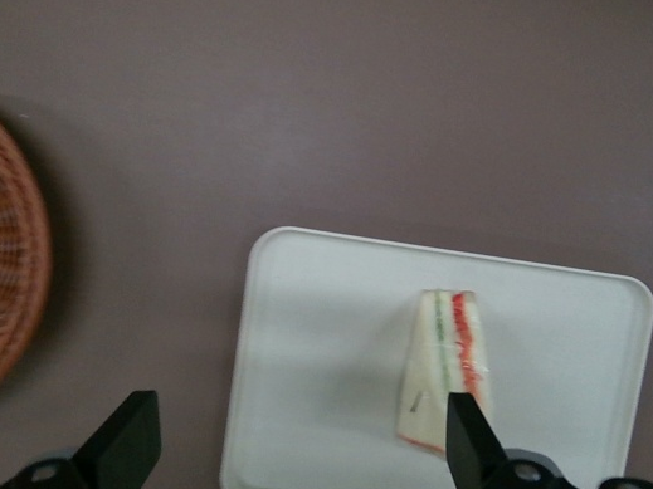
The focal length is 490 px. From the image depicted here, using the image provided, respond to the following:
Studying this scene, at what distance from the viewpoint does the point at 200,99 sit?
43.2 centimetres

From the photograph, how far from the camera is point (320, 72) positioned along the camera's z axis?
43.2 centimetres

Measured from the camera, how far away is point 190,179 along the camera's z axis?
43.6 cm

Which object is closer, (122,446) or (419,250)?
(122,446)

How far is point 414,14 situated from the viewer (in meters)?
0.430

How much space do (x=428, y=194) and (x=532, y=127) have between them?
0.375ft

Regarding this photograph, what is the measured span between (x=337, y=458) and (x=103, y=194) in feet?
1.052

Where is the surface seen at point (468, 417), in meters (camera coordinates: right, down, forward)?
(0.037, 0.045, 0.126)

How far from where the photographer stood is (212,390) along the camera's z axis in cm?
44.9

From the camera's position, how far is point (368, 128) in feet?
1.432

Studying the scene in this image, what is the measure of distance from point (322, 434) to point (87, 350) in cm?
22.6

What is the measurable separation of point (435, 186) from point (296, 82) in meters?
0.156

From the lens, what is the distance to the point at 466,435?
121mm

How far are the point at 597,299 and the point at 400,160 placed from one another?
22.9 cm

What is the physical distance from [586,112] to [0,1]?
524 millimetres

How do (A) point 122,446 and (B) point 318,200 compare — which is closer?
(A) point 122,446

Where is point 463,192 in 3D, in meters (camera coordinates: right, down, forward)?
(0.126, -0.047, 0.442)

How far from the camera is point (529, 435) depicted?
0.459 metres

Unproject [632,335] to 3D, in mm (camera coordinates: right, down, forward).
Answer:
(292, 87, 454)

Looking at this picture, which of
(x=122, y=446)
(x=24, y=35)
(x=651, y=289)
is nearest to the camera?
(x=122, y=446)

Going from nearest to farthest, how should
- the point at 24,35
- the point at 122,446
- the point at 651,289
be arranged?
the point at 122,446 → the point at 24,35 → the point at 651,289

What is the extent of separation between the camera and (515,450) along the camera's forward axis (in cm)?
45.7
